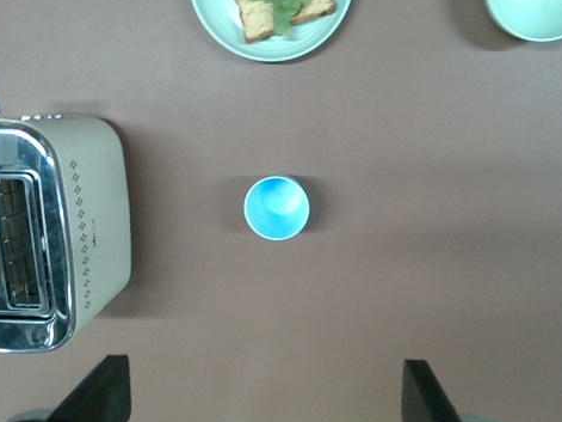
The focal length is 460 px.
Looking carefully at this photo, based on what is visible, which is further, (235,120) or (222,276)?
(222,276)

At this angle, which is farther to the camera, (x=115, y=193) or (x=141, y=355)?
(x=141, y=355)

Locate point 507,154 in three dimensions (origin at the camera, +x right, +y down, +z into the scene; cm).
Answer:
(29.6, -7.3, 59.2)

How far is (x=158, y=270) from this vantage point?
2.202ft

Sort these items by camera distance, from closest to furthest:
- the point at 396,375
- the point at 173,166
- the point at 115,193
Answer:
the point at 115,193 < the point at 173,166 < the point at 396,375

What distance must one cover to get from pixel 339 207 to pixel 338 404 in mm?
305

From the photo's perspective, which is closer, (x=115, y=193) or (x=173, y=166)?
(x=115, y=193)

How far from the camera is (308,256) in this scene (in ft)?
2.124

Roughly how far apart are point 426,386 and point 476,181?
0.531m

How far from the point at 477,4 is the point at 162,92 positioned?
413 mm

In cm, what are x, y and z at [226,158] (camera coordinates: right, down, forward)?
(-7.4, -7.1, 62.6)

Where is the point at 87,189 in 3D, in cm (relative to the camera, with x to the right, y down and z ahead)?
(-21.6, -2.4, 52.1)

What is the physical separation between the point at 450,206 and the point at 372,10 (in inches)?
10.70

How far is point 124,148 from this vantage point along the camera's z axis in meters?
0.633

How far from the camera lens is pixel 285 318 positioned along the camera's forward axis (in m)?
0.671

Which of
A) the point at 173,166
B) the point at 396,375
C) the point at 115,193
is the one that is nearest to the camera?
the point at 115,193

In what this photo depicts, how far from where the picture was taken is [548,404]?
0.667m

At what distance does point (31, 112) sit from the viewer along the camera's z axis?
63.1 cm

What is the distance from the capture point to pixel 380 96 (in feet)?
1.936

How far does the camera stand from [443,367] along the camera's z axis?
66.8 centimetres

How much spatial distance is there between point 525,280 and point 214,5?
55.1 cm

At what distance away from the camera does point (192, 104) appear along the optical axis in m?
0.613

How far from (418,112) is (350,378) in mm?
393
